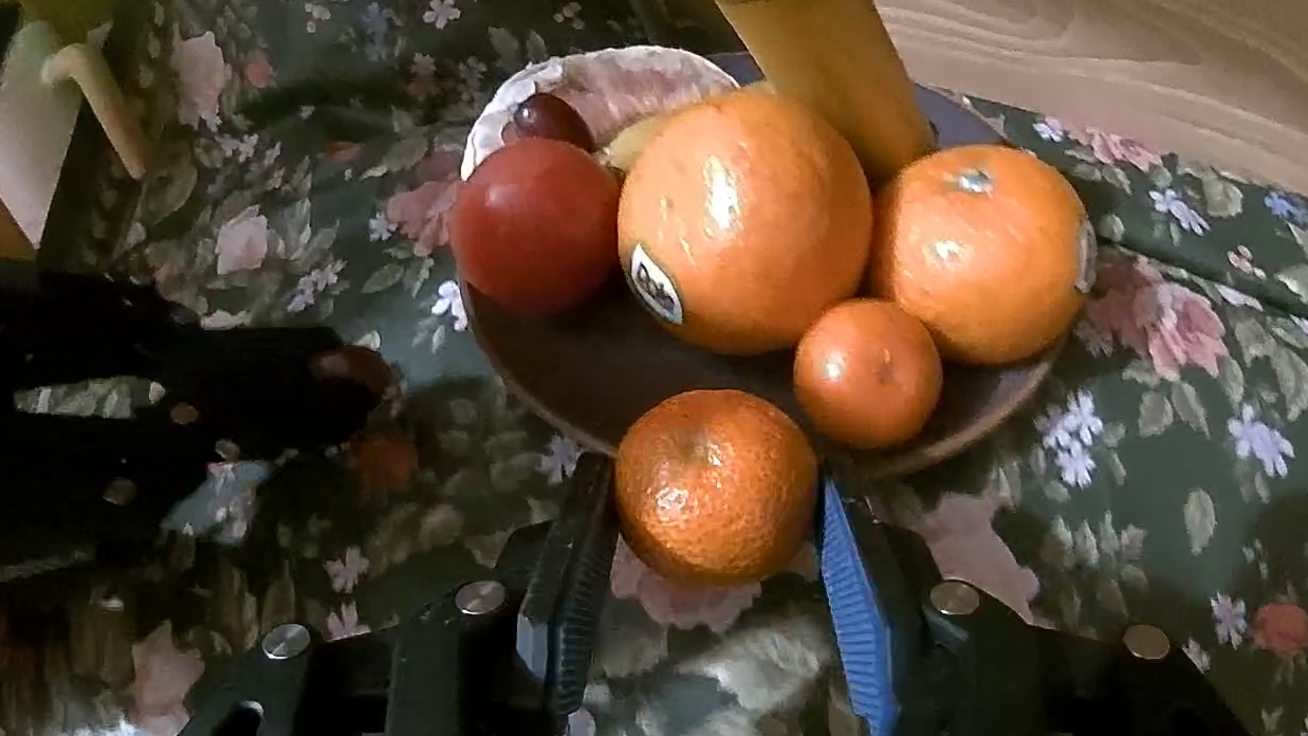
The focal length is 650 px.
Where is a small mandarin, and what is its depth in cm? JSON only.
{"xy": [867, 373], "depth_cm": 13.5}
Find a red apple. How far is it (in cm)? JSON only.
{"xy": [539, 225], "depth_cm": 15.7}
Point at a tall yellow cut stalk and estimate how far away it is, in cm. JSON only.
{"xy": [814, 30], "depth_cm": 13.8}
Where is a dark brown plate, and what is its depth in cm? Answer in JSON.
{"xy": [624, 384], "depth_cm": 16.9}
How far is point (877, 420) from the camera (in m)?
0.135
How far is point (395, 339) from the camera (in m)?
0.195
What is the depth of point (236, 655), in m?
0.120
